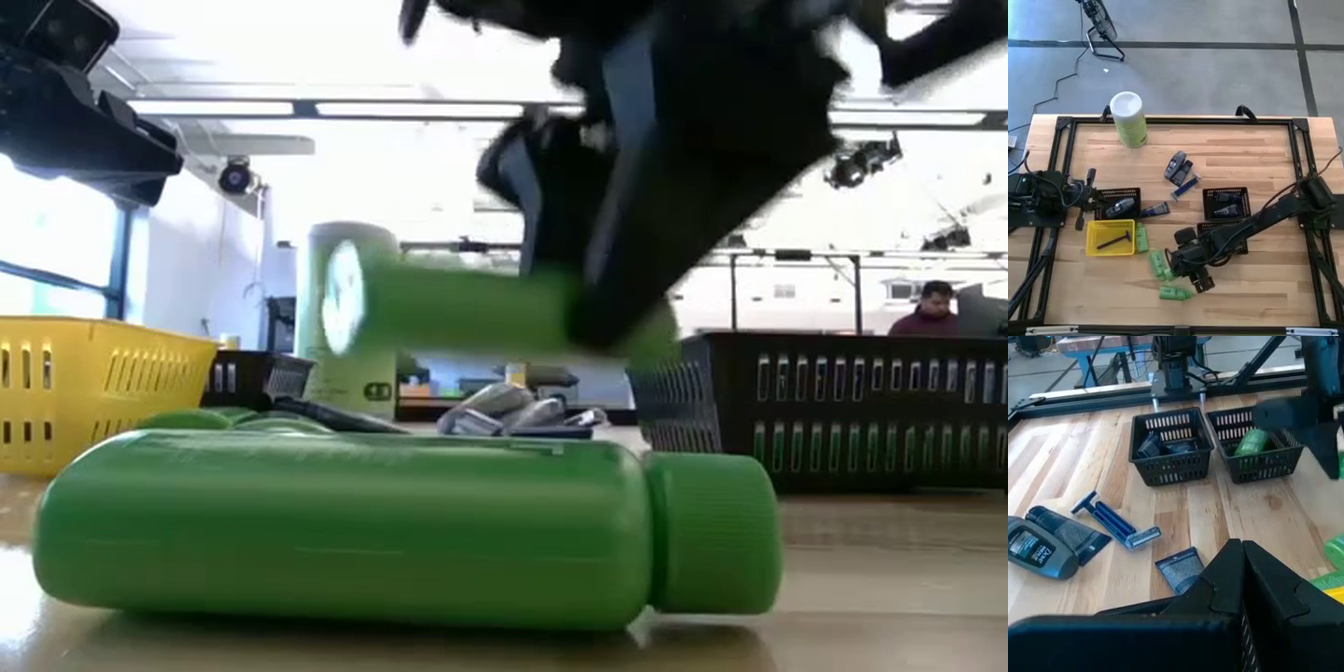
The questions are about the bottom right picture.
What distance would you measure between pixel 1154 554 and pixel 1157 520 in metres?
0.056

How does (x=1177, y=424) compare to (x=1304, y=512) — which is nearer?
(x=1304, y=512)

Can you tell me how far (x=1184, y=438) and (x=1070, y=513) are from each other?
22.9cm

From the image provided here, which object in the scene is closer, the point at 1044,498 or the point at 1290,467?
the point at 1290,467

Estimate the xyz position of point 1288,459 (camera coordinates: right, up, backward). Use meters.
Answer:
(0.148, 0.058, -0.383)

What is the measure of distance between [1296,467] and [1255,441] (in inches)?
2.84

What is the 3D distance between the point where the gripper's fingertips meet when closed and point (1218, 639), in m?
0.076

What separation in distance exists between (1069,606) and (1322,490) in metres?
0.323

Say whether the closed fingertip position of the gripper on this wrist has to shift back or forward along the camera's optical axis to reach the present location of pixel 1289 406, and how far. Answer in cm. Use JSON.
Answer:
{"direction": "forward", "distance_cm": 15.7}

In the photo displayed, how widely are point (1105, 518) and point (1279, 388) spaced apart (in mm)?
529

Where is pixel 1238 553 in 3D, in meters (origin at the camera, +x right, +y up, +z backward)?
(0.019, -0.015, -0.091)

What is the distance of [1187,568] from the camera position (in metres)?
0.292

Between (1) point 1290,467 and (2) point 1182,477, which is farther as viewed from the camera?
(2) point 1182,477

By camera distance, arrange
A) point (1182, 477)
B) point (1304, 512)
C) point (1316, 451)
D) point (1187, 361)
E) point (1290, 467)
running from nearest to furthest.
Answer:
point (1316, 451) < point (1304, 512) < point (1290, 467) < point (1182, 477) < point (1187, 361)

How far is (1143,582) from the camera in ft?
1.008

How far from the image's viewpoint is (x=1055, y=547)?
0.330 metres

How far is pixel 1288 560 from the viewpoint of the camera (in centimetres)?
29.7

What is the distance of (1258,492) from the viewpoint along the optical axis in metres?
0.392

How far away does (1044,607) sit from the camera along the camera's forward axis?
0.999ft

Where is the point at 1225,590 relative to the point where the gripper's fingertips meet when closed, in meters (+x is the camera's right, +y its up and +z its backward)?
(-0.012, 0.000, 0.039)

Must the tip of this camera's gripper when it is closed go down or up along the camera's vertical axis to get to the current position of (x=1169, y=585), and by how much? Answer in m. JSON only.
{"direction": "down", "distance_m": 0.060}

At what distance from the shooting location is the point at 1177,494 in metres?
0.418

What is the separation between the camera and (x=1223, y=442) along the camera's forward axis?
0.497 meters

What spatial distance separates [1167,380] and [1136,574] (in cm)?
50.9

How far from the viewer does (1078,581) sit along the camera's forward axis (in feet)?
1.060

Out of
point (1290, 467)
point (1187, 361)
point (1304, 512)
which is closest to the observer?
point (1304, 512)

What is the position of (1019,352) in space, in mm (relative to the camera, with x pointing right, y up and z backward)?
(-2699, 2629, -5617)
